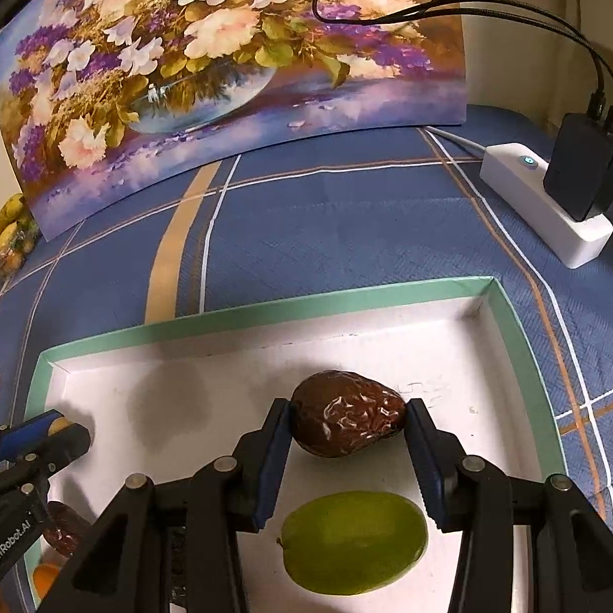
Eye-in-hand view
Of the green fruit and the wrinkled brown date at pixel (x=342, y=411), the one farther from the camera is the wrinkled brown date.
The segment joining the wrinkled brown date at pixel (x=342, y=411) and the black charger at pixel (x=577, y=159) has a length of 8 in.
